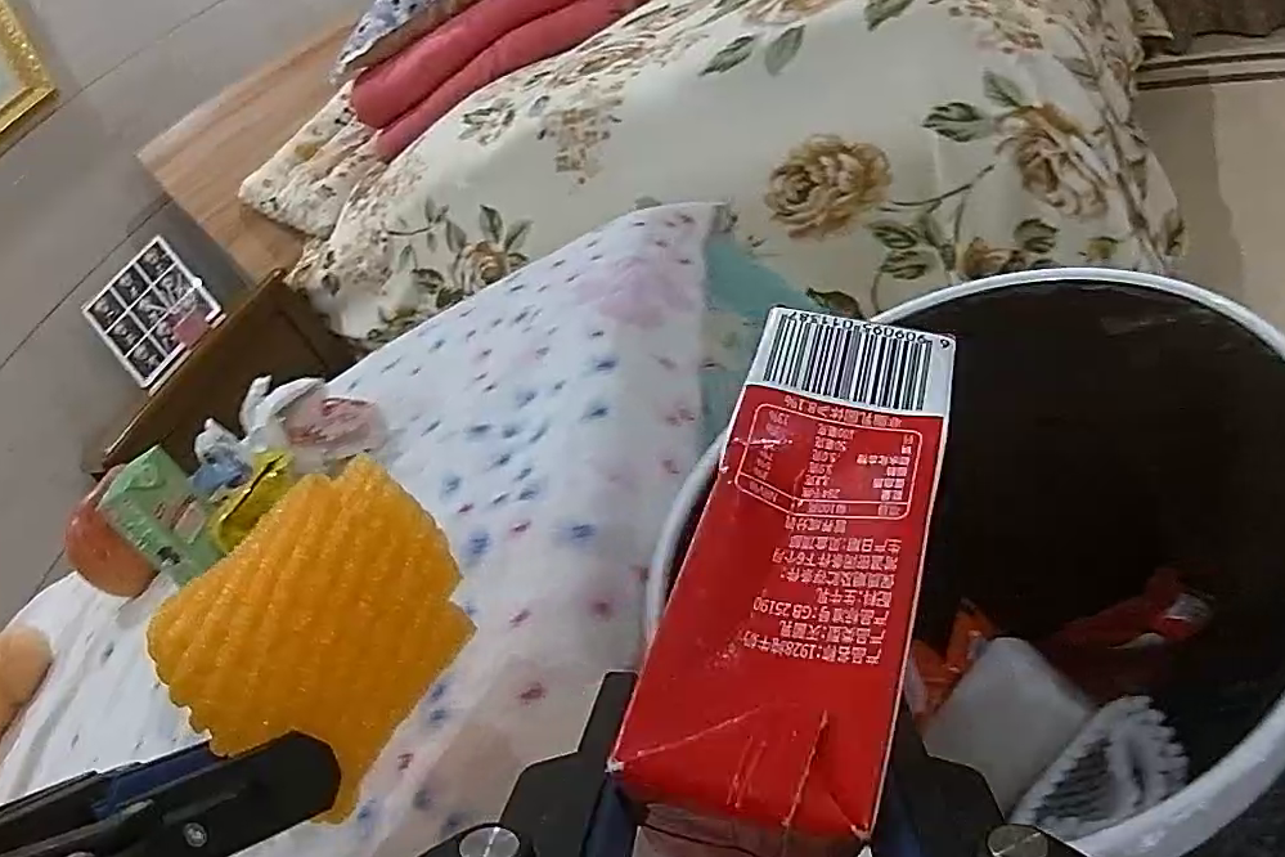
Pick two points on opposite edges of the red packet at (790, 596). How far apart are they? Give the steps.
Actual size ~ 3.1 cm
Opposite edges: (678, 574), (912, 621)
Apparent size = sqrt((912 - 678)**2 + (621 - 574)**2) = 239 px
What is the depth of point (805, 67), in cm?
77.8
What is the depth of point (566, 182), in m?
1.015
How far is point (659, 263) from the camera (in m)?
0.388
